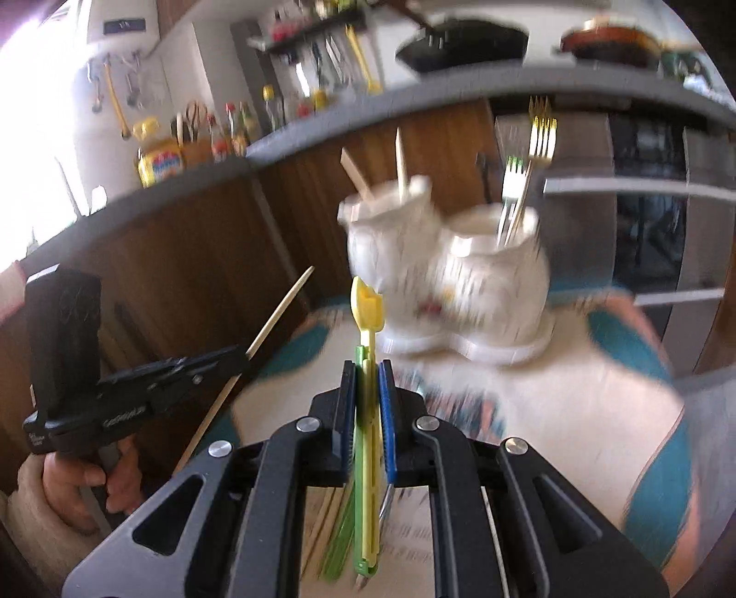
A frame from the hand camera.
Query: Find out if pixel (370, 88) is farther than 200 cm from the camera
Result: no
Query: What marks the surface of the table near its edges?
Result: It has large teal leaf-like shapes along its edges.
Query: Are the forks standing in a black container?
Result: No, the container is white.
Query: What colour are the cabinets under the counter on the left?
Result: They are brown.
